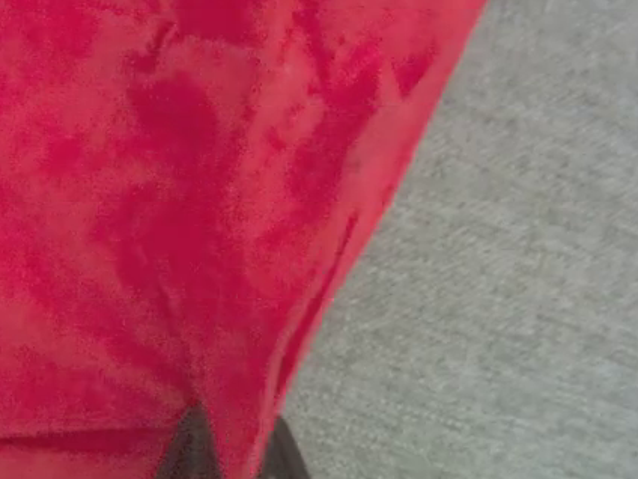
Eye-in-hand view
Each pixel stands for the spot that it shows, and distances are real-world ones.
Based on this photo, what's the distance between the point at (124, 279) and the point at (440, 249)? Round it.
Answer: 4 centimeters
Give me the direct distance from the point at (249, 21) to the point at (116, 451). Round it.
Answer: 6 centimeters
Is the point at (492, 59) less than 20 centimeters from the camera?
Answer: yes
Report the point-to-point distance between the point at (340, 416) and the point at (492, 59). Round it.
Answer: 5 centimeters
Range to the point at (116, 451)? Round it.
Answer: 9 centimeters
Is the gap between the camera and the point at (479, 186) smaller than 7 centimeters?
Answer: no
